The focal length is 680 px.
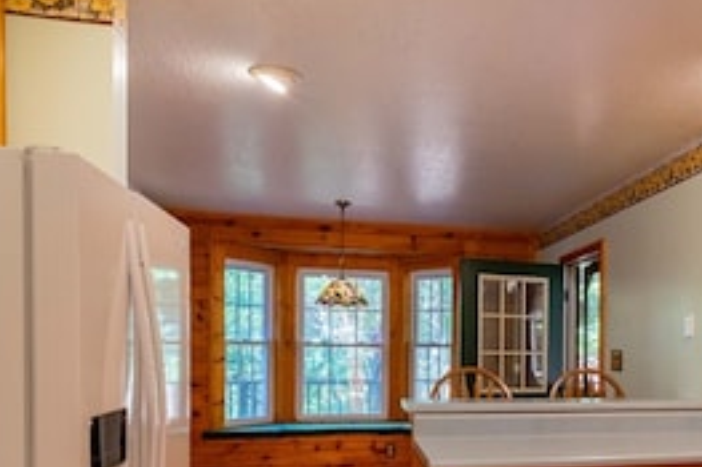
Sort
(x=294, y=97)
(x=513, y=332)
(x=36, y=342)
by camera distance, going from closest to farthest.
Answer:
(x=36, y=342) → (x=294, y=97) → (x=513, y=332)

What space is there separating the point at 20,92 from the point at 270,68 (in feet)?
2.93

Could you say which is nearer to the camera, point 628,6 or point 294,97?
point 628,6

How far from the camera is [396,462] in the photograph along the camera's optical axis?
6082mm

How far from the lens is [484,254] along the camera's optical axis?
21.2 feet

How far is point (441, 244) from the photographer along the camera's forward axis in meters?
6.50

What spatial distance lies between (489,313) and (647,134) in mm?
2438

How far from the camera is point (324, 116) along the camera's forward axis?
134 inches

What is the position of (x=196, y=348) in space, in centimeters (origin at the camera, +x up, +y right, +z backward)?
(-99, -118, -628)

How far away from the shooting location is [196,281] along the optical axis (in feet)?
21.0

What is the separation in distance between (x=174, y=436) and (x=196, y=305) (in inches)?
174

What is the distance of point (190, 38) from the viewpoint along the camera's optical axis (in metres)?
2.65

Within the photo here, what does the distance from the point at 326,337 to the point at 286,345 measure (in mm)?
358

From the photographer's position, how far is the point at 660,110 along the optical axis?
2.83 meters

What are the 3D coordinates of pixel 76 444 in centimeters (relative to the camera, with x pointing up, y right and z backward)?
(-38, -46, -138)

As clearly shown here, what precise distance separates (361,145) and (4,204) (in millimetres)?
2576

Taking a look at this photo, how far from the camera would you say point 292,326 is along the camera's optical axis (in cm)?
661

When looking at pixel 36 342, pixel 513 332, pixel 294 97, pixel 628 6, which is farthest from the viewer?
pixel 513 332

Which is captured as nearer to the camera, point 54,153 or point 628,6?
point 54,153

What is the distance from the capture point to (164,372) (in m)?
1.81

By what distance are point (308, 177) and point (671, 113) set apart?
253 cm

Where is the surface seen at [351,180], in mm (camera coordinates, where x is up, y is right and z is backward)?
(339, 62, -4754)
